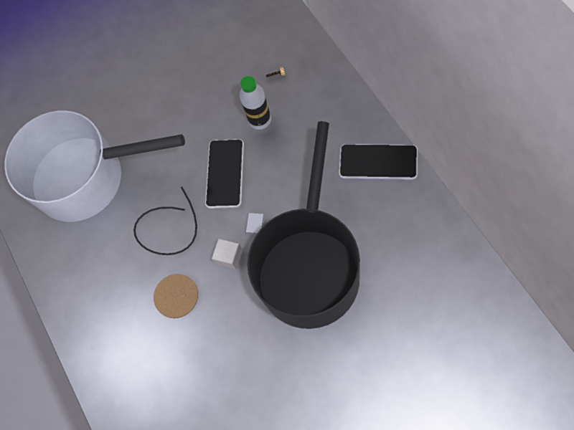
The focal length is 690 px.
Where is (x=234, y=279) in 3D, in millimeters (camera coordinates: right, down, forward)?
(-102, 125, 1345)

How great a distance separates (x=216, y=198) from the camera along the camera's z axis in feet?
4.60

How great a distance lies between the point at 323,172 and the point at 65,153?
0.56 m

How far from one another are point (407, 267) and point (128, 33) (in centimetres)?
83.0

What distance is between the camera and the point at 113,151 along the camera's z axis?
134.1 cm

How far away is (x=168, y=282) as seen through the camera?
135.5cm

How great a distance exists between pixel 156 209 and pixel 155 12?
19.37 inches

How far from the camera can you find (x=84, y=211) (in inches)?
54.94

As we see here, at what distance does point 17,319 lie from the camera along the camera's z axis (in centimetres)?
218.5

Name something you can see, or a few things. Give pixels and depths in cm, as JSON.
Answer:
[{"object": "bottle", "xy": [255, 103], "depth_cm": 135.8}, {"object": "pot", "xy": [69, 163], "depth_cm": 147.6}]

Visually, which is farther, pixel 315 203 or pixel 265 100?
pixel 265 100

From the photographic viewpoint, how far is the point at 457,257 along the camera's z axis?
130.7 cm

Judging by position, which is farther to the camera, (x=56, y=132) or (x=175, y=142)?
(x=56, y=132)

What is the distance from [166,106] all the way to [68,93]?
23.2cm

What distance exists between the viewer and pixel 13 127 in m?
1.53

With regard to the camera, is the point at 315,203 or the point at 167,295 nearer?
the point at 315,203

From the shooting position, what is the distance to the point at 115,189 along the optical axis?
143.6cm

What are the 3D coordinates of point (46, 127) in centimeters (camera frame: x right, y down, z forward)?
(-49.6, -18.0, 143.2)
